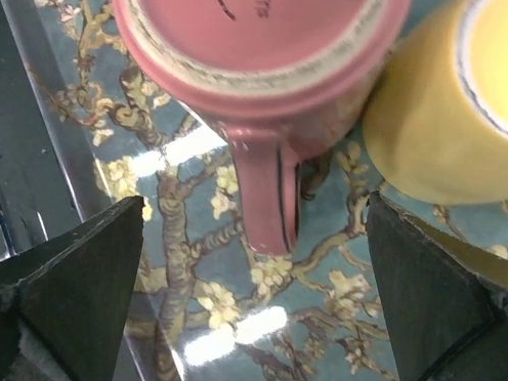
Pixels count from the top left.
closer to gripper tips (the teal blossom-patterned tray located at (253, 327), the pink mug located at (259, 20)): pink mug
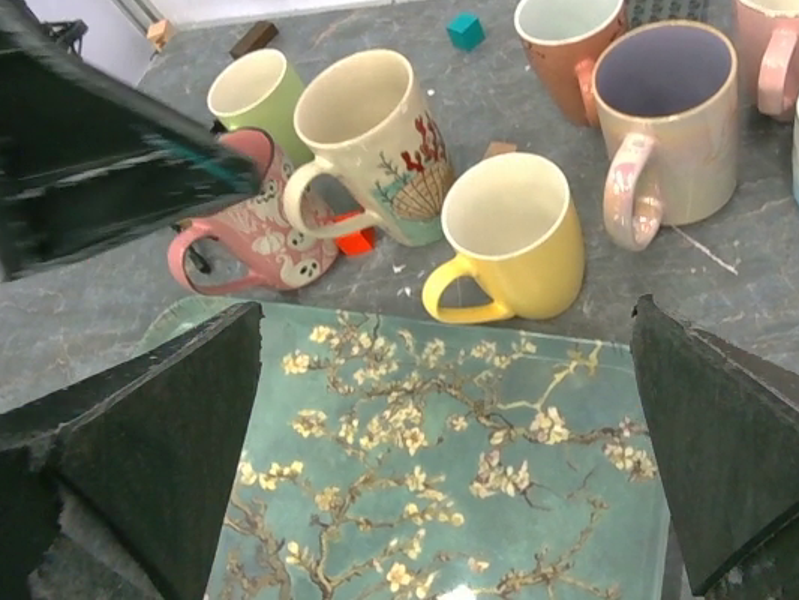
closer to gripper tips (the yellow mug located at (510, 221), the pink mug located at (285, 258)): yellow mug
